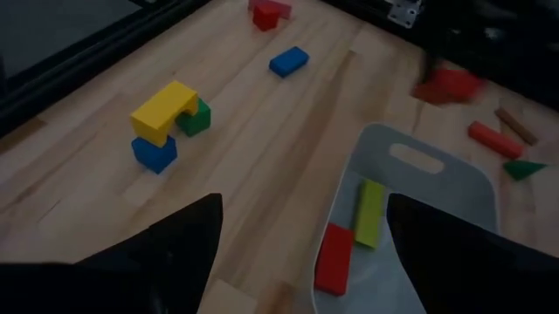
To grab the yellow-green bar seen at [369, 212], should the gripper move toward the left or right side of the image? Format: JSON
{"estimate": "right"}

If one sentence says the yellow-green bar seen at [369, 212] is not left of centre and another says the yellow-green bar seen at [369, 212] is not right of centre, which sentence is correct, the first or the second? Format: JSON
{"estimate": "the first"}

